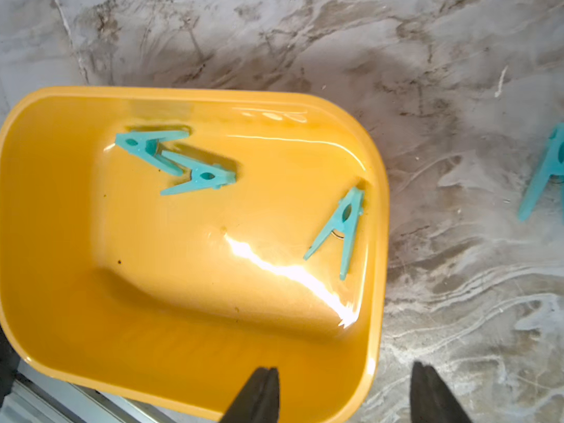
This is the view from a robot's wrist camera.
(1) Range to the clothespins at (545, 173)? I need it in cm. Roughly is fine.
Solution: The camera is 17 cm from the clothespins at (545, 173).
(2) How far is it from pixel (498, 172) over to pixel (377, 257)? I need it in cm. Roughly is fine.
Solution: Just about 10 cm.
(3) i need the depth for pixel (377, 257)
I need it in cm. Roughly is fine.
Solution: Its depth is about 16 cm.
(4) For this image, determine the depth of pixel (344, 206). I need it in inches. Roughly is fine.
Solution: Roughly 9 in.
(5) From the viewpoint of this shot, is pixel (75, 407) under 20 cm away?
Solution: nope
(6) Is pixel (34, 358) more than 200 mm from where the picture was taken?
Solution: yep
